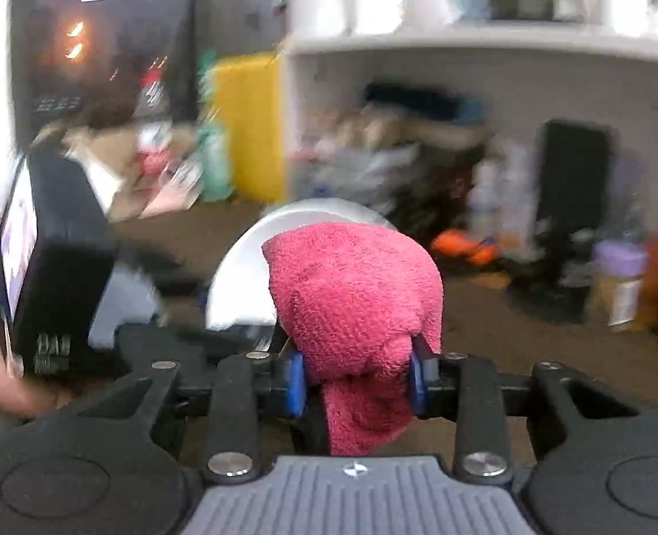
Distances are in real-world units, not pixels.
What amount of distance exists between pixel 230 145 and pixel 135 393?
642mm

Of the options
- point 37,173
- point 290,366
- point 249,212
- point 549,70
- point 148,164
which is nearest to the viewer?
point 290,366

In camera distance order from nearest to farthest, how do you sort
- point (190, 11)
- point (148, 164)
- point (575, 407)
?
point (575, 407)
point (148, 164)
point (190, 11)

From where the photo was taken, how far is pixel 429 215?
47.5 centimetres

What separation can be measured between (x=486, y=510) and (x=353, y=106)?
2.067ft

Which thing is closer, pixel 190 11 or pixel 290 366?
pixel 290 366

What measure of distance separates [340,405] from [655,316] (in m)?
0.37

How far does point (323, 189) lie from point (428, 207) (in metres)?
0.13

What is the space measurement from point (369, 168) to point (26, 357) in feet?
1.31

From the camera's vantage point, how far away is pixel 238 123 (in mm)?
638

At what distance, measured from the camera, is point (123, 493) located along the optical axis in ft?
0.16

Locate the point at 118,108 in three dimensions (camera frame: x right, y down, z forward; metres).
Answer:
(-0.429, -0.309, 0.751)

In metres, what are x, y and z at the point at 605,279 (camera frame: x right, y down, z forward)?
(0.226, 0.013, 0.302)

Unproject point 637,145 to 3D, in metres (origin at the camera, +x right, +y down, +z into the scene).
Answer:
(0.332, -0.127, 0.364)

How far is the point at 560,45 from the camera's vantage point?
0.25 meters

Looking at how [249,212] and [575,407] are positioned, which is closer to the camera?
[575,407]

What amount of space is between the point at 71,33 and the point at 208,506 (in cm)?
115.2

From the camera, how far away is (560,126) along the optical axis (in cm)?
31.1

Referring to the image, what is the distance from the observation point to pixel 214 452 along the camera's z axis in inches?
2.47

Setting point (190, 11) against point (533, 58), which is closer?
point (533, 58)

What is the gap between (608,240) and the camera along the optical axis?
0.31 m

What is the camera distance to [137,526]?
44 millimetres

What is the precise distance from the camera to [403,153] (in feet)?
1.63
